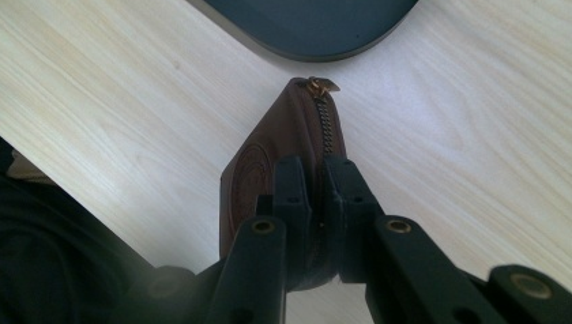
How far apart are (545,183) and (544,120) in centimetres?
4.4

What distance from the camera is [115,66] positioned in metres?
0.235

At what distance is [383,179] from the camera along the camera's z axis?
0.728 ft

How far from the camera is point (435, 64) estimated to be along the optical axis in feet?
0.672

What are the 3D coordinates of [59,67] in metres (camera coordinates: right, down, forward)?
(-0.186, -0.078, 0.241)

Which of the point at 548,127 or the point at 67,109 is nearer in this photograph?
the point at 548,127

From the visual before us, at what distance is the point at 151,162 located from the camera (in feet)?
0.799

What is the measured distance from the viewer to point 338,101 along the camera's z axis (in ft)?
0.712

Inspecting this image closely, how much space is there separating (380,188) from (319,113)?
0.115 m

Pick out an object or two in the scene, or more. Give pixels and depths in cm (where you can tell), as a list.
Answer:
- brown zippered pouch [283,155]
- dark oval tray [318,30]: 21.0 cm

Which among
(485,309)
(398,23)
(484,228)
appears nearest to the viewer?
(485,309)

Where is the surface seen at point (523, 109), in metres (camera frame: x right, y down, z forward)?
(0.163, -0.036, 0.202)

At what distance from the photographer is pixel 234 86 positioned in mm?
225

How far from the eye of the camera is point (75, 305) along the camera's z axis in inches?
11.32

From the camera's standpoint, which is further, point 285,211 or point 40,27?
point 40,27

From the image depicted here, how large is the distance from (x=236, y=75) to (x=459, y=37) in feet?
0.520

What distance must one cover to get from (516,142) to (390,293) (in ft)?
0.665

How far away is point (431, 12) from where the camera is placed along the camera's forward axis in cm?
20.0
